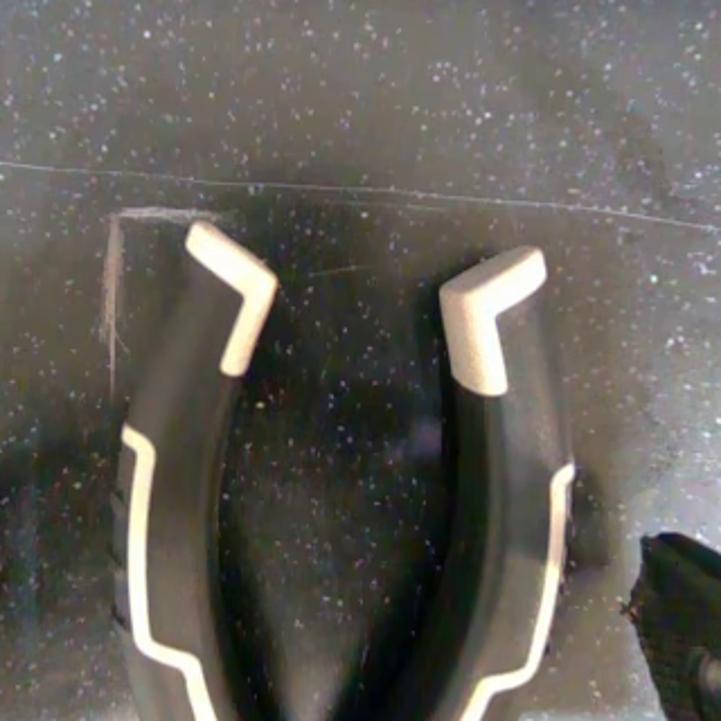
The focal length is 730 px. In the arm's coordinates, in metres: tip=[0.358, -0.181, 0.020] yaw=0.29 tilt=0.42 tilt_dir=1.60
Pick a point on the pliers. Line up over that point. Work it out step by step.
Pliers: pixel (183, 472)
Where the gripper would land: (266, 568)
Offset right in the picture ≈ -0.010 m
Offset up in the picture ≈ 0.018 m
Picture right, in the arm's axes = (cos(yaw), sin(yaw)) = (cos(0.29), sin(0.29)) = (0.958, 0.286)
Picture up, in the arm's axes = (-sin(yaw), cos(yaw)) = (-0.286, 0.958)
Move = offset right × picture right + offset up × picture up = -0.010 × (0.958, 0.286) + 0.018 × (-0.286, 0.958) = (-0.015, 0.014) m
New position = tip + move = (0.358, -0.181) + (-0.015, 0.014) = (0.343, -0.167) m
Distance to move = √((-0.015)² + 0.014²) = 0.021 m
Lined up before moving (within 0.02 m)? 0.021 ≥ 0.02, so no
